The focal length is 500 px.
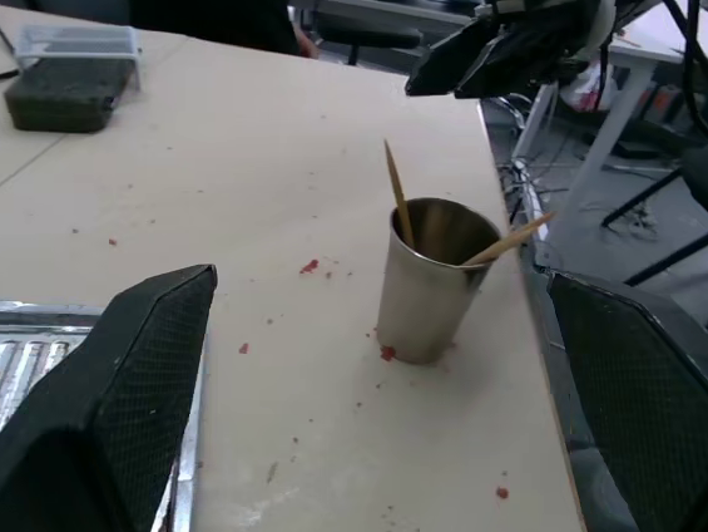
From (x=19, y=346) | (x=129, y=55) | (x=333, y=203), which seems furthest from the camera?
(x=129, y=55)

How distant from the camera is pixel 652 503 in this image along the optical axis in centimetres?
7.1

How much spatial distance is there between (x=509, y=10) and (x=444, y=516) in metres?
0.270

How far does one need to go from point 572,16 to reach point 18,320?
35.2cm

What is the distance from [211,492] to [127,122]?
407 mm

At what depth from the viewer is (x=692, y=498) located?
0.064 m

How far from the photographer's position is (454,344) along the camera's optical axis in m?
0.314

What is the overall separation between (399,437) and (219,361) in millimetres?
105

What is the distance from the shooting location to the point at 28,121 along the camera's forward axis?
17.85 inches

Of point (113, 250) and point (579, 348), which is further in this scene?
point (113, 250)

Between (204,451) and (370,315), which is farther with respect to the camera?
(370,315)

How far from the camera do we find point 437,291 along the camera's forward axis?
25.8 centimetres

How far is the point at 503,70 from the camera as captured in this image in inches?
11.09

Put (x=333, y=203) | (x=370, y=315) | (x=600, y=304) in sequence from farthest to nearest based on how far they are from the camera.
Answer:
(x=333, y=203), (x=370, y=315), (x=600, y=304)

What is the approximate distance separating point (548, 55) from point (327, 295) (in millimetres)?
198

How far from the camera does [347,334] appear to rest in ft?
1.012

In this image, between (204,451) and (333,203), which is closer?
(204,451)

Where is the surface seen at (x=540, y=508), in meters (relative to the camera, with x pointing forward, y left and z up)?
(0.239, -0.090, -0.117)

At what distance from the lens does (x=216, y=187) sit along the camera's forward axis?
420mm

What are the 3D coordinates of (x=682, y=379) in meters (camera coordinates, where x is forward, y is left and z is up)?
(0.065, -0.043, -0.015)

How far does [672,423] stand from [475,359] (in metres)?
0.244

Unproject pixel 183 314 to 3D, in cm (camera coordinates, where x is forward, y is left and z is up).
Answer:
(8.3, 2.9, -0.8)

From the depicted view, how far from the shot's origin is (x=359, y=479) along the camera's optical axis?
236mm
